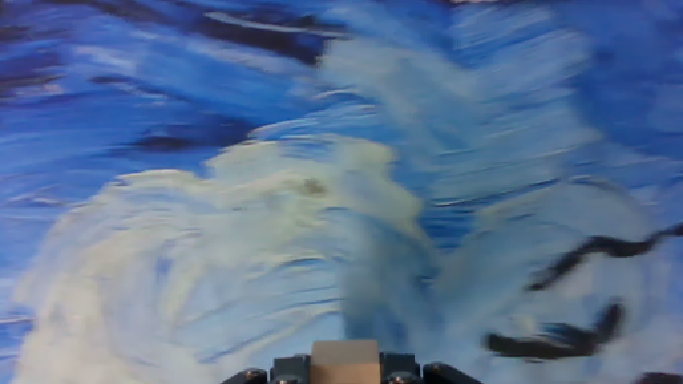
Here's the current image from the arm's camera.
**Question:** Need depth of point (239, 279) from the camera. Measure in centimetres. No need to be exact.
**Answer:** I'd say 29 cm.

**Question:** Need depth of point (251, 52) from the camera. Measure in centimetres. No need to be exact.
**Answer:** I'd say 28 cm.

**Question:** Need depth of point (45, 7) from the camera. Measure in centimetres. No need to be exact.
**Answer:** I'd say 28 cm.

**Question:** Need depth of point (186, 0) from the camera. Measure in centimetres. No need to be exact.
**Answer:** I'd say 28 cm.

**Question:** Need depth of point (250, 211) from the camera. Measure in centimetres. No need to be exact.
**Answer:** I'd say 29 cm.

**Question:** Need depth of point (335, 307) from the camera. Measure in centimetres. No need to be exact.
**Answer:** I'd say 29 cm.

